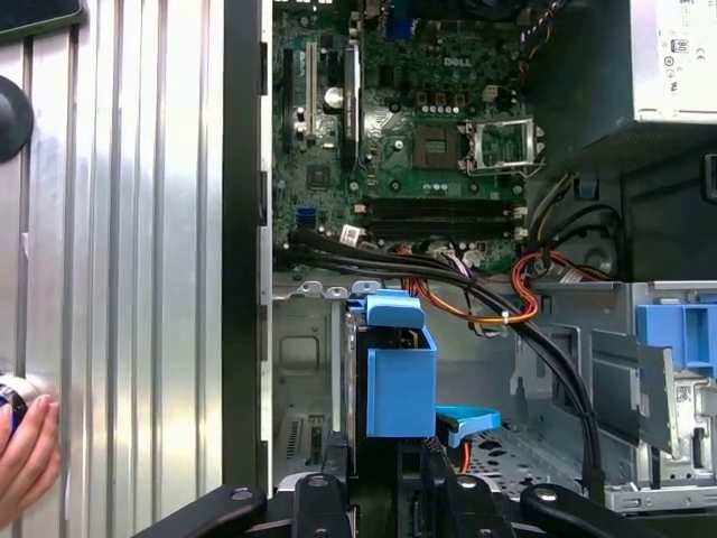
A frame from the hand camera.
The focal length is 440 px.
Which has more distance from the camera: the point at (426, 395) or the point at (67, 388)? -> The point at (67, 388).
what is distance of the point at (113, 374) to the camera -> About 40 centimeters.
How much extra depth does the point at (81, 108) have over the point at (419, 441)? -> About 27 centimeters.
